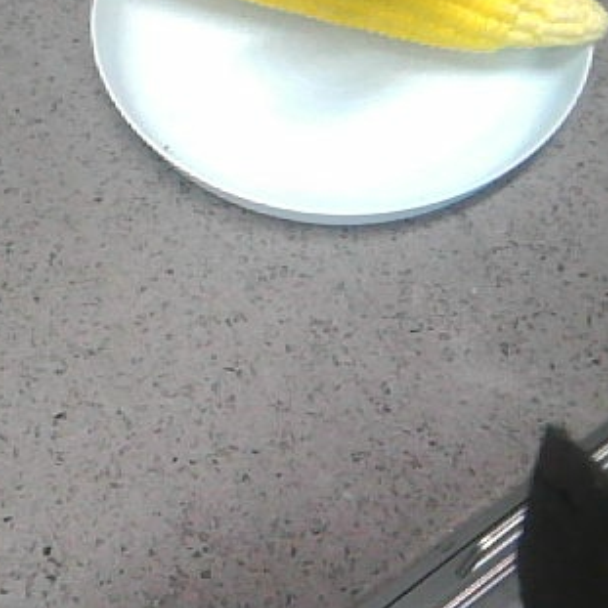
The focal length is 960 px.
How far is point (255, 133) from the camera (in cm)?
34.6
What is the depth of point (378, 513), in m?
0.285
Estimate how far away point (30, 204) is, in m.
0.339
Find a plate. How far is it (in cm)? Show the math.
Position in the image: (300, 118)
Edge pixels: (96, 64), (533, 152)
Size in pixels = sqrt((533 - 96)^2 + (152 - 64)^2) = 446 px
True size ≈ 15.6 cm
Depth = focal length * true size / size in pixels = 960 * 15.6 / 446 = 33.6 cm
